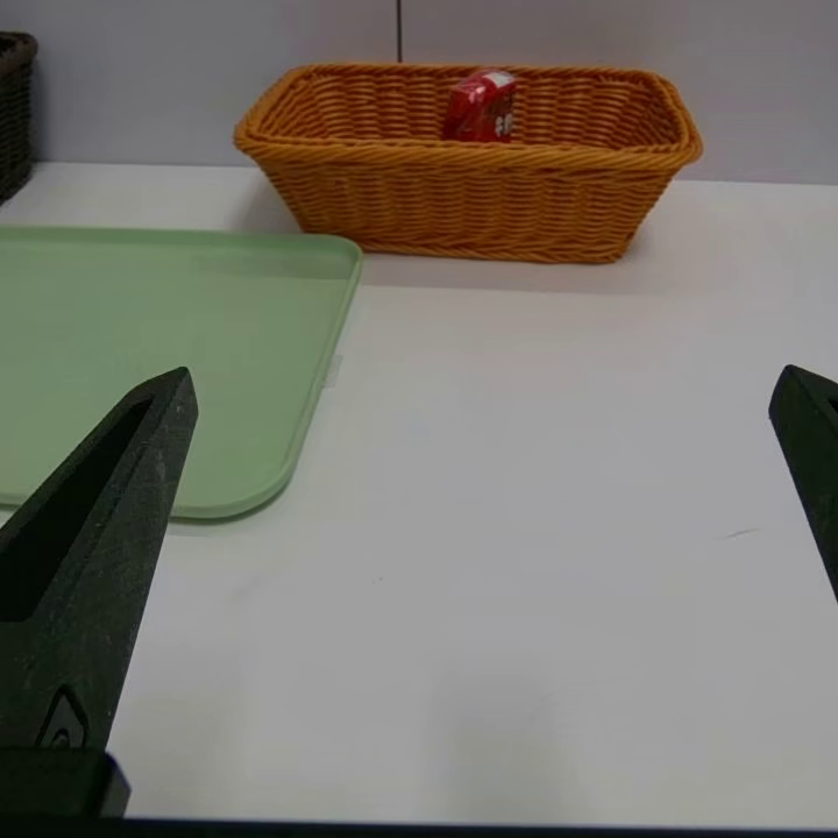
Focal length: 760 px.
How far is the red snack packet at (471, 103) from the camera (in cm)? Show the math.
Physical size ~ 4.6 cm
Opposite edges: (449, 102), (512, 107)
Size in the image = sqrt((512 - 449)**2 + (107 - 102)**2) = 63 px
Depth = focal length * physical size / size in the image = 760 * 4.6 / 63 = 55.5 cm
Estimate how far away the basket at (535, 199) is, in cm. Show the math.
Physical size ~ 25.6 cm
Opposite edges: (253, 158), (681, 167)
Size in the image = sqrt((681 - 253)**2 + (167 - 158)**2) = 428 px
Depth = focal length * physical size / size in the image = 760 * 25.6 / 428 = 45.5 cm
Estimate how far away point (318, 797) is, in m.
0.238
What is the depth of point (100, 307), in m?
0.473
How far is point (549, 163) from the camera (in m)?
0.442
